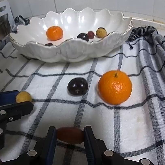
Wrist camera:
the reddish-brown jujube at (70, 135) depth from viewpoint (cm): 10.9
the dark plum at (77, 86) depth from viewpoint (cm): 16.8
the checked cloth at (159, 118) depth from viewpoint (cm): 12.4
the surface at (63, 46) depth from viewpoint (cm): 16.7
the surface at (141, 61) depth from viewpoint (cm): 20.8
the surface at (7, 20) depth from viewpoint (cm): 38.8
